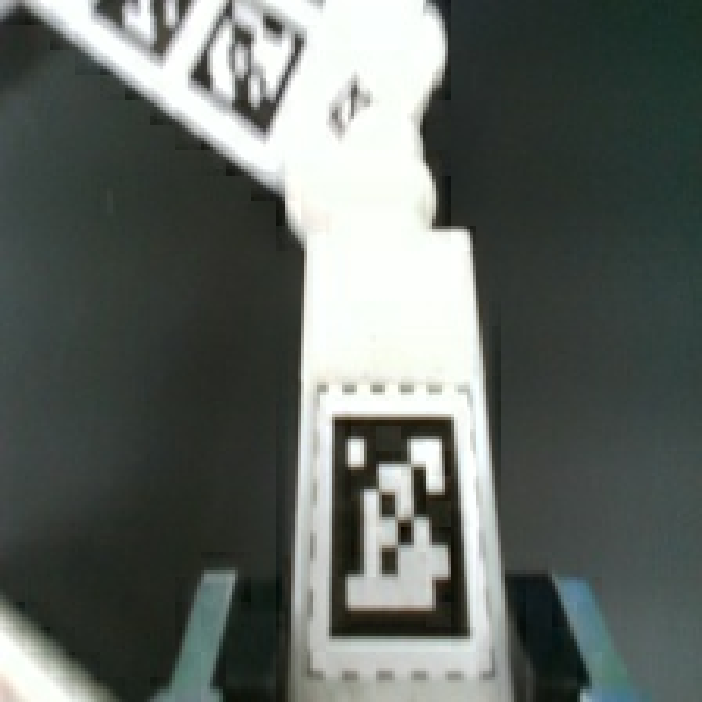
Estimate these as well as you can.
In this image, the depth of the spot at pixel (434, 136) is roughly 9.9 inches.
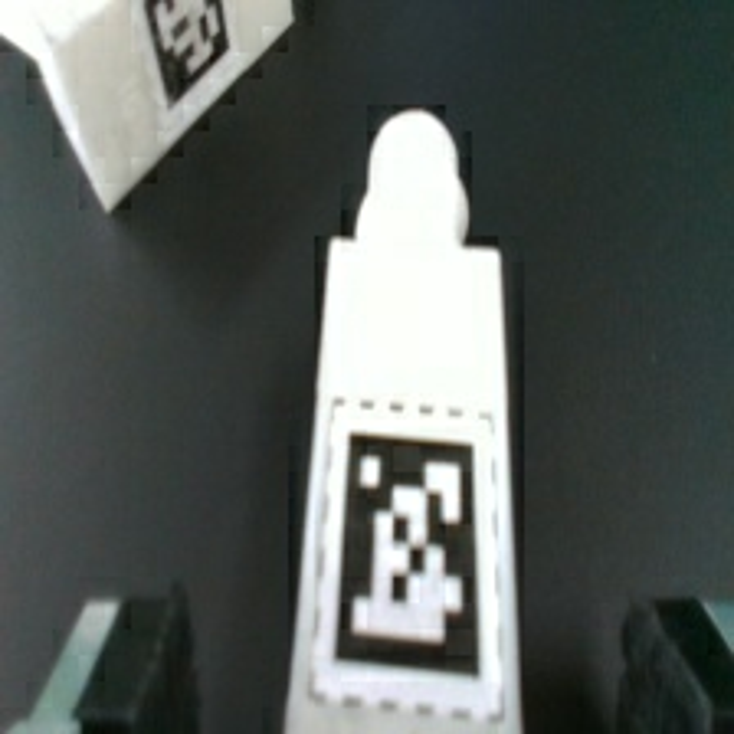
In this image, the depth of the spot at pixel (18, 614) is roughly 4.1 inches.
